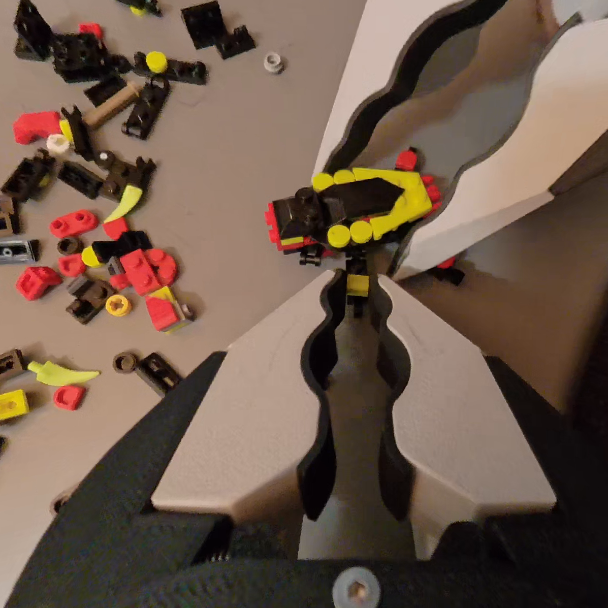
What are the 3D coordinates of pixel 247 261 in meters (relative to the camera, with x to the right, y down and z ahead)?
(-0.020, -0.016, 0.169)

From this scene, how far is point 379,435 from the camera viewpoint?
0.494 feet

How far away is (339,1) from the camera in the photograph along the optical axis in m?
0.20

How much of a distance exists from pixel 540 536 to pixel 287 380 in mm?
54

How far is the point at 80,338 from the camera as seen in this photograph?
0.536 feet

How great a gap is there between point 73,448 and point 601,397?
0.19 meters

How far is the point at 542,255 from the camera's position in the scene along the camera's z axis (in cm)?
16.6

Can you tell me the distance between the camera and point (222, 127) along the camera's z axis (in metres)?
0.18

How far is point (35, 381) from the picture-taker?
16.0 centimetres

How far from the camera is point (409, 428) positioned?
0.07 meters

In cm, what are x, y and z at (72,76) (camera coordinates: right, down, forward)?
(-9.1, -9.2, 18.6)

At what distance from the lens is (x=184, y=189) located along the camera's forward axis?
177 millimetres

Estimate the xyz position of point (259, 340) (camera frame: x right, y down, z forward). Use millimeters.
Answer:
(-10, 9, 102)

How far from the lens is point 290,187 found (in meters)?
0.18

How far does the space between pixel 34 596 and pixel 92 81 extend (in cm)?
19.2
